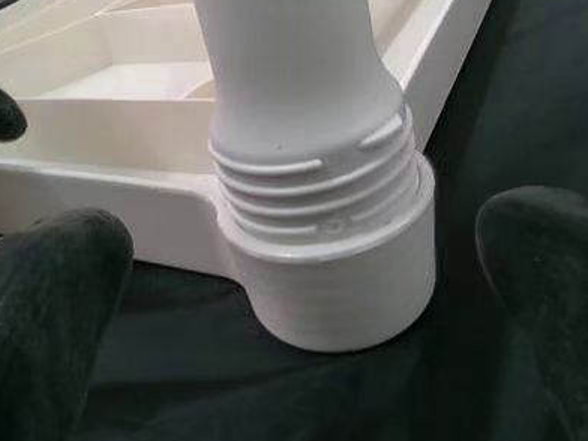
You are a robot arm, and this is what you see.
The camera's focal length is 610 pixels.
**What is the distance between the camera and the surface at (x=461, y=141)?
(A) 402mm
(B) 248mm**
B

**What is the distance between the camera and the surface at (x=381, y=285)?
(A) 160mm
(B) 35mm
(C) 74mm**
A

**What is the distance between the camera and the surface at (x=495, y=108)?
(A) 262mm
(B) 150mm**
A

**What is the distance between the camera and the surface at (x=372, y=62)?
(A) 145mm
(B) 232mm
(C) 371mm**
A

